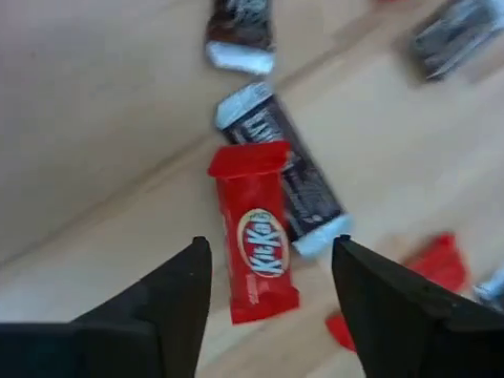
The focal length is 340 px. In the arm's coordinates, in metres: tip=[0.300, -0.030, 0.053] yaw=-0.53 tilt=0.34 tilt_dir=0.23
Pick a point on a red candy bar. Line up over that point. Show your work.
Red candy bar: at (247, 164)
Where the gripper would land: (238, 222)
Gap right in the picture ≈ 0.004 m
Gap up in the picture ≈ 0.027 m
Picture right, in the arm's axes = (cos(yaw), sin(yaw)) = (cos(-0.53), sin(-0.53)) = (0.863, -0.506)
Picture up, in the arm's axes = (-sin(yaw), cos(yaw)) = (0.506, 0.863)
Move = gap right · picture right + gap up · picture up = 0.004 · (0.863, -0.506) + 0.027 · (0.506, 0.863) = (0.017, 0.021) m
New position = tip + move = (0.300, -0.030) + (0.017, 0.021) = (0.317, -0.009) m
Length of the move = √(0.017² + 0.021²) = 0.027 m
Already lined up (within 0.02 m)? 0.027 ≥ 0.02, so no
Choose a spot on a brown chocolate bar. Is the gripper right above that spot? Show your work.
Brown chocolate bar: at (240, 45)
Where the gripper would land: (238, 222)
Gap right in the picture ≈ 0.004 m
Gap up in the picture ≈ 0.080 m
Picture right, in the arm's axes = (cos(yaw), sin(yaw)) = (cos(-0.53), sin(-0.53)) = (0.863, -0.506)
Picture up, in the arm's axes = (-sin(yaw), cos(yaw)) = (0.506, 0.863)
Move = gap right · picture right + gap up · picture up = 0.004 · (0.863, -0.506) + 0.080 · (0.506, 0.863) = (0.044, 0.067) m
New position = tip + move = (0.300, -0.030) + (0.044, 0.067) = (0.344, 0.037) m
Length of the move = √(0.044² + 0.067²) = 0.080 m
Lined up (within 0.02 m)? 0.080 ≥ 0.02, so no
